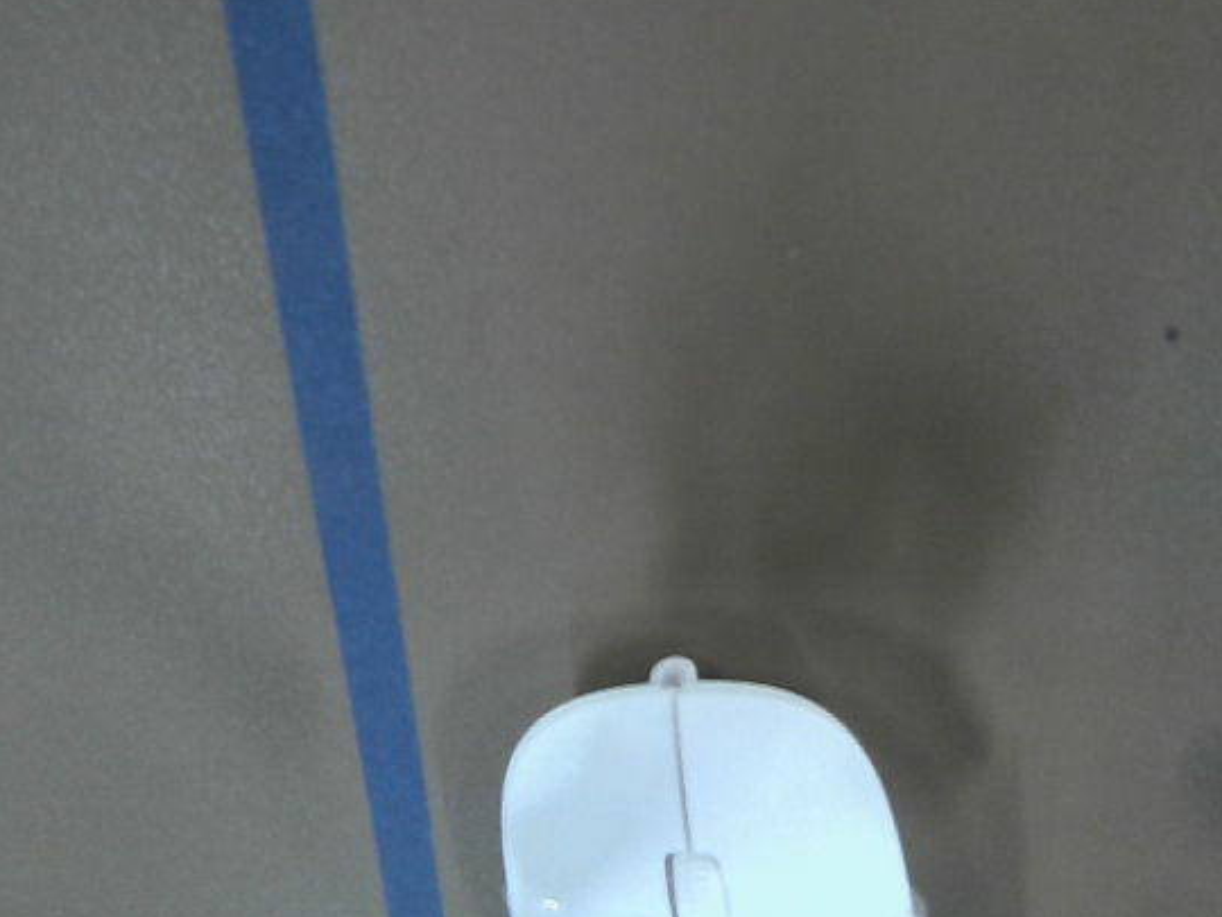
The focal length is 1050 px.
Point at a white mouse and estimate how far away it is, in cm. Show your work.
Location: (673, 802)
Opposite edges: (503, 792), (883, 792)
Span in the image = 883 − 503 = 380 px
Real span ≈ 5.3 cm
Distance = focal length × real span ÷ span in the image = 1050 × 5.3 ÷ 380 = 14.6 cm
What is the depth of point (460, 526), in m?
0.148
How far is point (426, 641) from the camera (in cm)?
15.9
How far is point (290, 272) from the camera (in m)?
0.132
